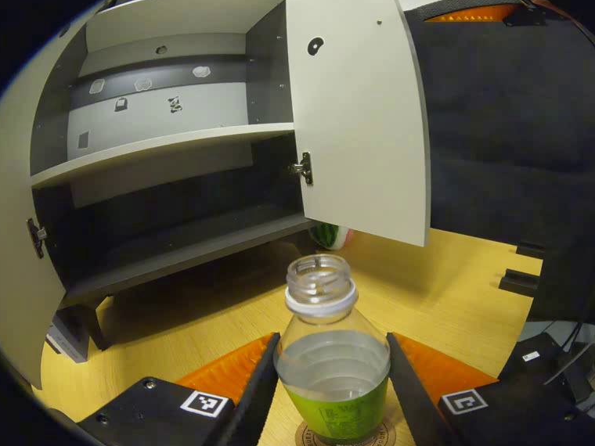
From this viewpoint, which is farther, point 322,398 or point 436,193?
point 436,193

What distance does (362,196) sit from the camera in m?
0.330

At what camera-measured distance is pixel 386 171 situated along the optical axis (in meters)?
0.283

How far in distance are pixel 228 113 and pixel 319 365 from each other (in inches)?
26.33

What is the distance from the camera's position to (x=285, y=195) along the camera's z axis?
1.717ft

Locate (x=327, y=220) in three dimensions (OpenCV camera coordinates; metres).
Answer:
(0.049, -0.005, 0.408)

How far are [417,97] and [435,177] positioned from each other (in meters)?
0.762

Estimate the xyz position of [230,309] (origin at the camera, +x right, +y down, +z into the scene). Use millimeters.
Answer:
(-130, 181, 433)

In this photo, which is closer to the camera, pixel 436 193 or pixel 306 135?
pixel 306 135

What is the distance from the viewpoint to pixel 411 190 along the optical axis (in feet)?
0.856

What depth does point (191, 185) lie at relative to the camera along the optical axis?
562 millimetres

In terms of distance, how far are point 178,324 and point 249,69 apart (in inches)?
27.61

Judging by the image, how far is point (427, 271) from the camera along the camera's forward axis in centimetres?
46.3

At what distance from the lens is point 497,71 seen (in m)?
0.816

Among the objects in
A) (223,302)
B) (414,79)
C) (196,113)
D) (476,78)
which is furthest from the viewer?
(476,78)

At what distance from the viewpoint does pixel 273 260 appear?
24.13 inches

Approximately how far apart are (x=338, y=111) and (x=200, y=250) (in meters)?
0.311

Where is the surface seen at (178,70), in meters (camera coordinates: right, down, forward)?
(-0.328, -0.447, 0.482)

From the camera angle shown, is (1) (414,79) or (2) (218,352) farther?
(2) (218,352)

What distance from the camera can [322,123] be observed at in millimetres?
354

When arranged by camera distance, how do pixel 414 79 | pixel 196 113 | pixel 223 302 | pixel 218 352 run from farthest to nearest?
pixel 196 113 → pixel 223 302 → pixel 218 352 → pixel 414 79

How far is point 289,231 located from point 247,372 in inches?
12.92

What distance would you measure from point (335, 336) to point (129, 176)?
1.885ft
